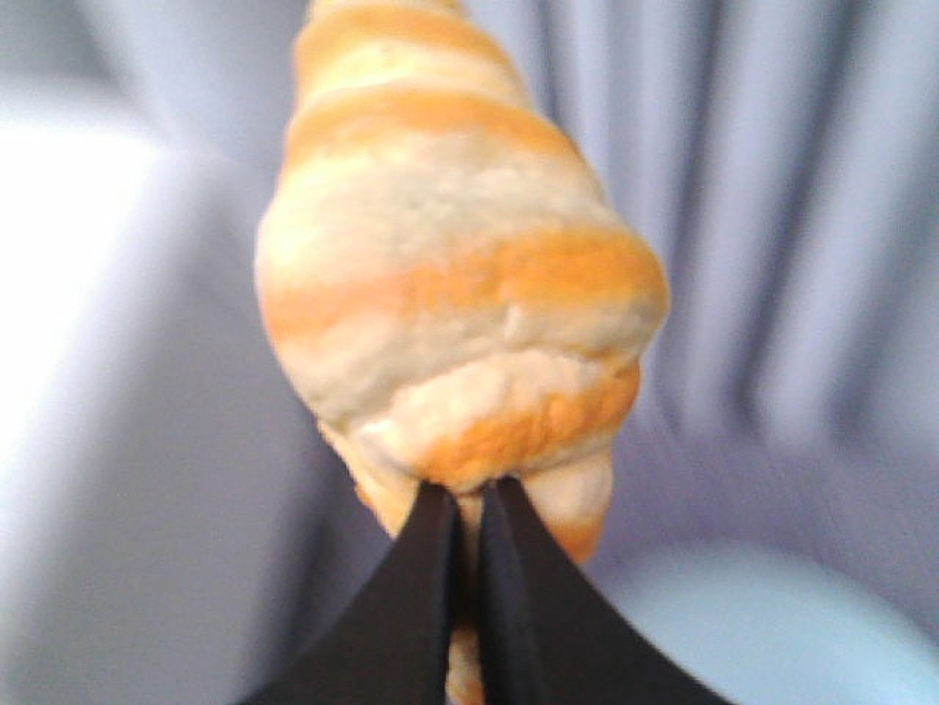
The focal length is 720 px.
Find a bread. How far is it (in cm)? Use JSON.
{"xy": [464, 307], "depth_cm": 11.3}
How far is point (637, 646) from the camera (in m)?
0.069
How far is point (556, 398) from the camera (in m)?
0.119
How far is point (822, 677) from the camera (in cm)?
34.6
